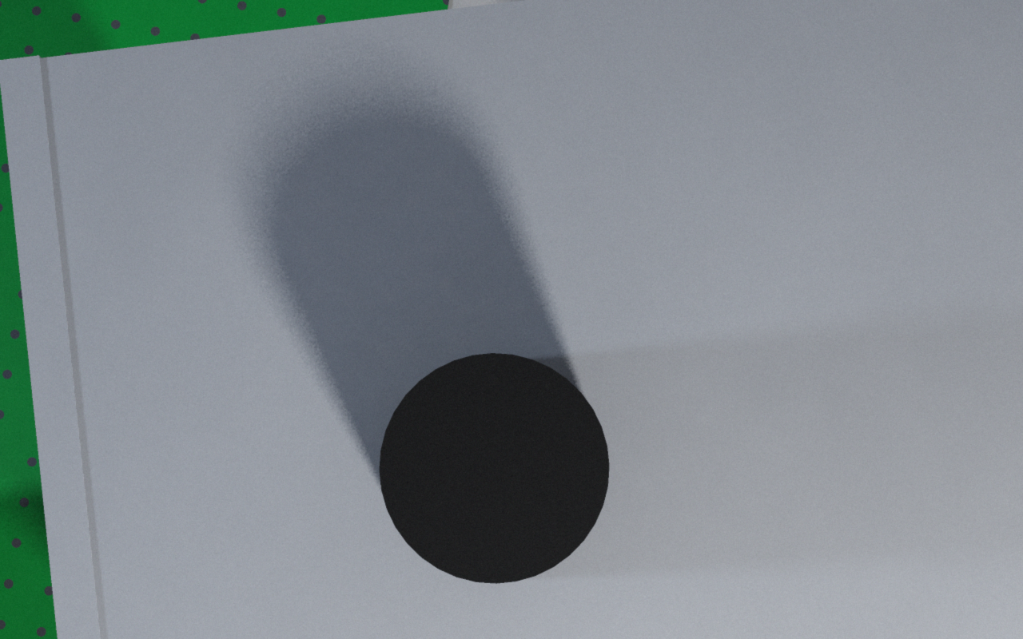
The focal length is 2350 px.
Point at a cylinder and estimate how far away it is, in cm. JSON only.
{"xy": [494, 468], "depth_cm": 47.4}
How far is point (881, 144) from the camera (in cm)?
50.9
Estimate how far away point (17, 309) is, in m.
0.828
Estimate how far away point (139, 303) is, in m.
0.506
